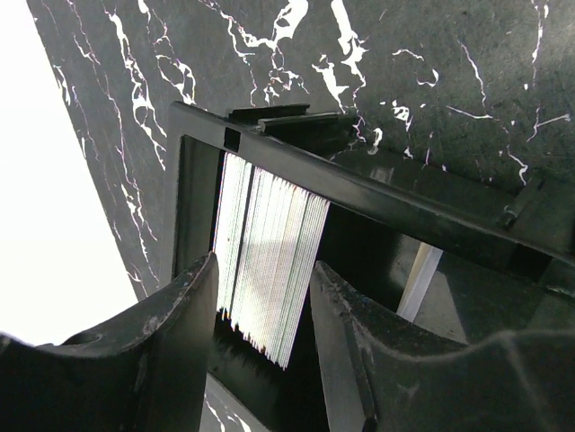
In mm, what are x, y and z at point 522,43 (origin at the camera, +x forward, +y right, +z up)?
(141, 83, 61)

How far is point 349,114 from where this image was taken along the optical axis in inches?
7.26

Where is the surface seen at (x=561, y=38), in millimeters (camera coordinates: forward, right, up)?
(134, 92, 59)

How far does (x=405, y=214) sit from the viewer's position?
3.95 inches

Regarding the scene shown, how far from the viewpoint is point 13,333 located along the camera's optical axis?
0.316 meters

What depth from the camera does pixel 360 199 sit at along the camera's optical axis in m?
0.106

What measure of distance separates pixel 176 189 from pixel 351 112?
9.0 centimetres

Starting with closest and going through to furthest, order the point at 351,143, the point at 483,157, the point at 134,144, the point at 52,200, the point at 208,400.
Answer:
1. the point at 483,157
2. the point at 351,143
3. the point at 134,144
4. the point at 208,400
5. the point at 52,200

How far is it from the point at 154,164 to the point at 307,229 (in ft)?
0.635

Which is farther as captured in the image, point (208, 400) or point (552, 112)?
point (208, 400)

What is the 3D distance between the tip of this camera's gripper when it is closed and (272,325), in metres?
0.032

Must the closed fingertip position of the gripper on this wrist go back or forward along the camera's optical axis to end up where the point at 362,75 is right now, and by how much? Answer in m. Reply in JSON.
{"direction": "forward", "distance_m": 0.029}

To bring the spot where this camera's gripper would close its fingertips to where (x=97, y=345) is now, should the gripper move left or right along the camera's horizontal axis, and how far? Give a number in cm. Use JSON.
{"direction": "left", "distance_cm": 2.4}

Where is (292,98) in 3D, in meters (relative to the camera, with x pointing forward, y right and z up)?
(0.203, 0.002, 0.061)

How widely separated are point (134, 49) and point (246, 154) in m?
0.202

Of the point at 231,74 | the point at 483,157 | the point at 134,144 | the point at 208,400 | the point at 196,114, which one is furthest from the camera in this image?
the point at 208,400

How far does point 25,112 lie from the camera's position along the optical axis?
1.158 ft

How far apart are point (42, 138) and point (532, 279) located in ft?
1.336

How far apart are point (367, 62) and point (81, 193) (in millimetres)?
317

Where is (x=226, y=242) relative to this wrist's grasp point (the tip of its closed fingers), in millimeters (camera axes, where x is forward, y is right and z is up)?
(11, -15, 8)

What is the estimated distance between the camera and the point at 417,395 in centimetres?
5.0

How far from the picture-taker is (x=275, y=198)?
0.140 m

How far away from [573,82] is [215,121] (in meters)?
0.121

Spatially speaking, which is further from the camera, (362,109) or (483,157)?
(362,109)

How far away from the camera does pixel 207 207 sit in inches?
6.26

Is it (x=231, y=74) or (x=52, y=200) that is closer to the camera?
(x=231, y=74)

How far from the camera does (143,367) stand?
6.1cm
